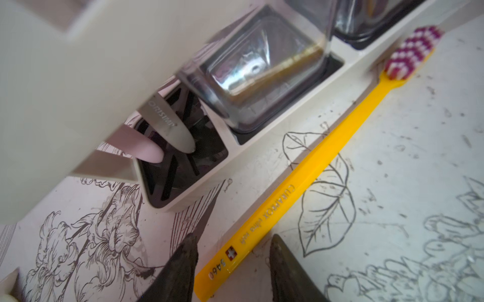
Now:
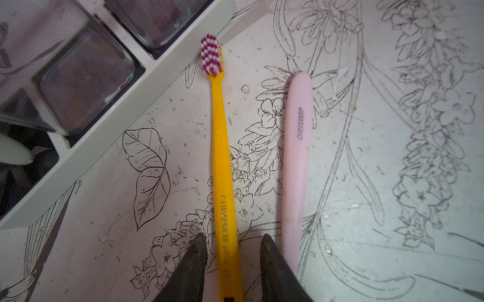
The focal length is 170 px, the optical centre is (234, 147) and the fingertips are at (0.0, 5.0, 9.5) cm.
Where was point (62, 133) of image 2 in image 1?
[231, 124]
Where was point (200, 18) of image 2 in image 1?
[428, 2]
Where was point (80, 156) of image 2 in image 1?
[244, 155]
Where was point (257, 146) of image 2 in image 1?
out of view
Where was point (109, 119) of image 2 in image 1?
[284, 121]
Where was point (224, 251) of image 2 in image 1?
out of view
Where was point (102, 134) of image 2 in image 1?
[271, 134]
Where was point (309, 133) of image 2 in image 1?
out of view
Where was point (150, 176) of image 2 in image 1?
[322, 193]
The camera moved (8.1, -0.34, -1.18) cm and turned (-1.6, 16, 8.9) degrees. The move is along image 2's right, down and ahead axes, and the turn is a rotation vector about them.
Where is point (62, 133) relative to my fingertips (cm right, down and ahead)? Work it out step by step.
Same point in image 1: (231, 124)
Lens distortion: small
With the camera's turn undone = (231, 124) rotated by (1.6, -16, -8.9) degrees = (178, 123)
Parallax in x = 178 − 62 = 116 px
Pixels from centre = 178 − 234 = -56 px
Depth = (focal length × move right − pixels from centre × move ahead) / parallax = (170 × 8.1 − (-56) × (-1.18)) / 116 = (1377 − 66.08) / 116 = 1310.92 / 116 = 11.3 cm
Right of the camera = (x − centre x) × depth / focal length = (62 − 234) × 11.3 / 170 = -11.4 cm
Down from the camera = (y − centre y) × depth / focal length = (133 − 147) × 11.3 / 170 = -0.9 cm
From the fingertips = (right, down, depth) − fingertips = (-11.4, -0.9, 11.3) − (0.0, 5.0, 9.5) = (-11.4, -5.9, 1.8) cm
Between the fingers? no
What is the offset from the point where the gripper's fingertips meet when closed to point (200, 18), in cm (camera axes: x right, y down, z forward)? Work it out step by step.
Same point in image 1: (428, 2)
Lens distortion: small
With the camera's turn undone = (428, 2) rotated by (1.6, -16, -8.9) degrees = (328, 5)
Parallax in x = 328 − 200 = 128 px
Pixels from centre = 328 − 234 = 94 px
Depth = (focal length × move right − pixels from centre × move ahead) / parallax = (170 × 8.1 − 94 × (-1.18)) / 128 = (1377 − (-110.92)) / 128 = 1487.92 / 128 = 11.6 cm
Right of the camera ≈ -2.3 cm
Down from the camera ≈ -8.3 cm
From the fingertips = (right, down, depth) − fingertips = (-2.3, -8.3, 11.6) − (0.0, 5.0, 9.5) = (-2.3, -13.3, 2.1) cm
Between the fingers? no
